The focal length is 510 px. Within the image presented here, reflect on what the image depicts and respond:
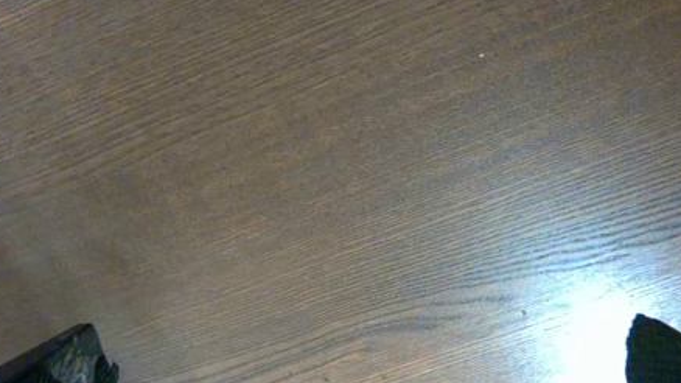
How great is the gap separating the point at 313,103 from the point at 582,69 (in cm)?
15.8

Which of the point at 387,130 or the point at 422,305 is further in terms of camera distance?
the point at 422,305

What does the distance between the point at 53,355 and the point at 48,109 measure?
27.4cm

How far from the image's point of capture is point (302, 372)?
0.337 metres

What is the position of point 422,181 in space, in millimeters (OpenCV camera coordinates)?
(50, -6, 306)

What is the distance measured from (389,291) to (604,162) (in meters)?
0.152

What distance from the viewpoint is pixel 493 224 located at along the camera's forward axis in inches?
12.19

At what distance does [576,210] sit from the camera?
0.305m

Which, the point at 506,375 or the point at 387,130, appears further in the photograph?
the point at 506,375

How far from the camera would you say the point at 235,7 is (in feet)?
0.948

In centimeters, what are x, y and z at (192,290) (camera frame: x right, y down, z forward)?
(-9.5, 6.3, 32.8)

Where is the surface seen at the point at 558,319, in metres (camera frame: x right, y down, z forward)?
(0.139, 0.081, 0.321)

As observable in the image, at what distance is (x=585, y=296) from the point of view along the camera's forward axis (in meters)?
0.317

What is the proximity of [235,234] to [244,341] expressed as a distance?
0.073m

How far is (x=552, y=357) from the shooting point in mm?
326

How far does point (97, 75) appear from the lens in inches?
11.85

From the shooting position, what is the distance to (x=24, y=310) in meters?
0.336

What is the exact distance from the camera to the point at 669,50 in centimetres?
28.3

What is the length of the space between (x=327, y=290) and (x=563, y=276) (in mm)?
148

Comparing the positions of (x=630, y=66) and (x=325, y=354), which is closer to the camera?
(x=630, y=66)

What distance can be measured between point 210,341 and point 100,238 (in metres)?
0.097
